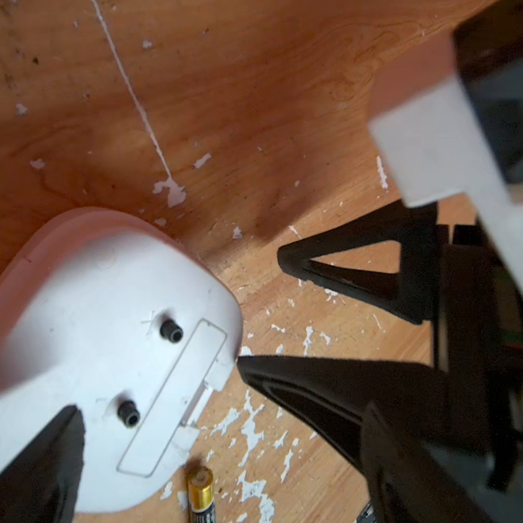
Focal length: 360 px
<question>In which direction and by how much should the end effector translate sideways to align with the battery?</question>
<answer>left: 1.2 cm</answer>
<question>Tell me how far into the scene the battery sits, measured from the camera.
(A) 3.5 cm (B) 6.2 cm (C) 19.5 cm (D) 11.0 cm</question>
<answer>(C) 19.5 cm</answer>
